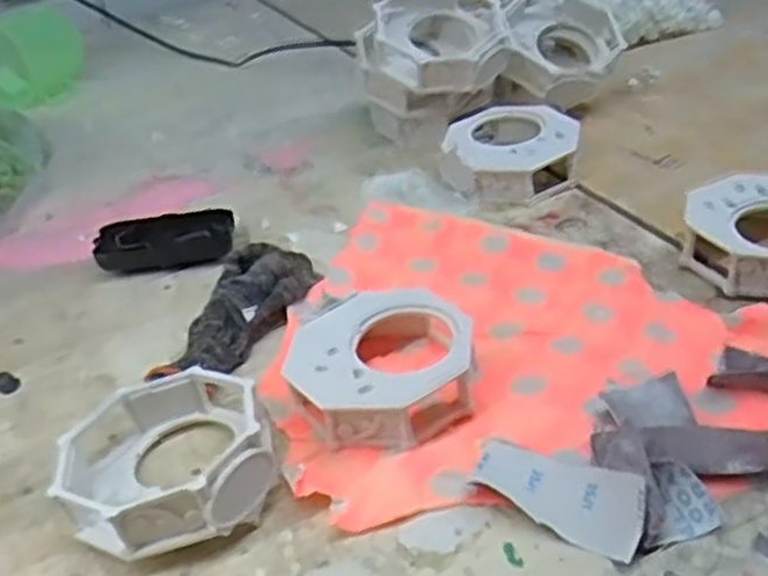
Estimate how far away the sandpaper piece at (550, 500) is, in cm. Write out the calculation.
Opposite edges: (471, 477), (644, 520)
Actual span ~ 9.7 cm
Span in the image = sqrt((644 - 471)**2 + (520 - 477)**2) = 178 px
Focal length ~ 860 px
Distance = focal length * actual span / span in the image = 860 * 9.7 / 178 = 46.9 cm
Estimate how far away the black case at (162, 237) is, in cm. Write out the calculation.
Opposite edges: (92, 249), (232, 234)
Actual span ~ 11.5 cm
Span in the image = sqrt((232 - 92)**2 + (249 - 234)**2) = 141 px
Distance = focal length * actual span / span in the image = 860 * 11.5 / 141 = 70.1 cm
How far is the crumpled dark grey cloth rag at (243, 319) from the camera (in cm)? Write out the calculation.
Opposite edges: (264, 242), (152, 380)
Actual span ~ 12.7 cm
Span in the image = sqrt((264 - 152)**2 + (380 - 242)**2) = 178 px
Distance = focal length * actual span / span in the image = 860 * 12.7 / 178 = 61.4 cm
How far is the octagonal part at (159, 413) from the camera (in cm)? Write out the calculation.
Opposite edges: (48, 495), (271, 429)
Actual span ~ 13.4 cm
Span in the image = sqrt((271 - 48)**2 + (495 - 429)**2) = 233 px
Distance = focal length * actual span / span in the image = 860 * 13.4 / 233 = 49.5 cm
